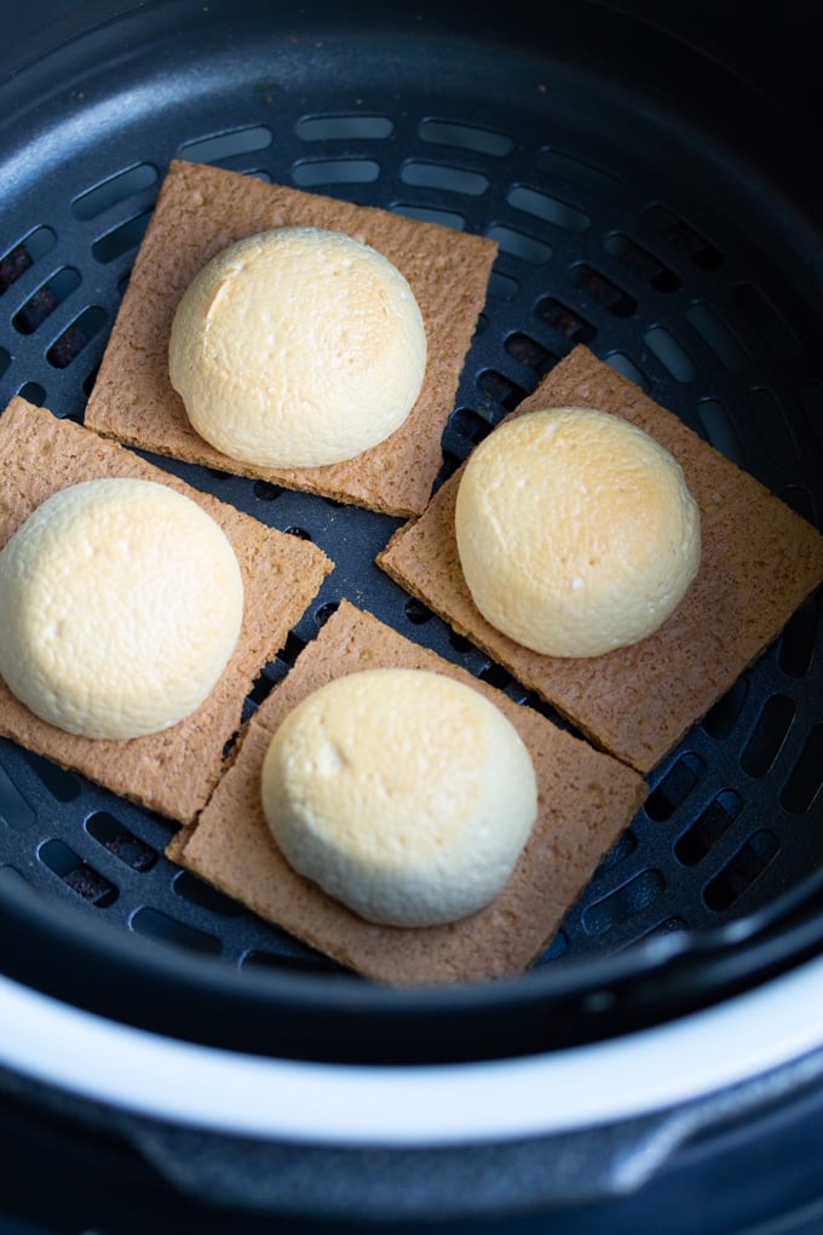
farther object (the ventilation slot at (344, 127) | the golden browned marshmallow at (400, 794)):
the ventilation slot
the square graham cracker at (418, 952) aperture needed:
6.1 cm
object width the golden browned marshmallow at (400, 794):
4.8 cm
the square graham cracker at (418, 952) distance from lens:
34.4 cm
